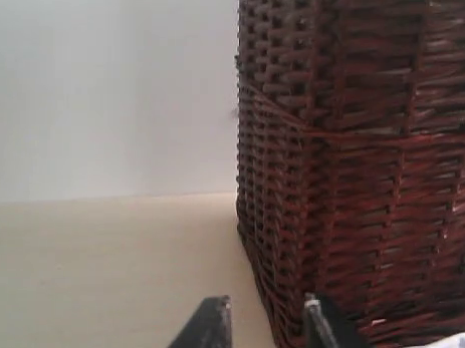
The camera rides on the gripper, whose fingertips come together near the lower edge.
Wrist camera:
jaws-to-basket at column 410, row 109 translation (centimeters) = right 9.4, up 1.4 and forward 22.0
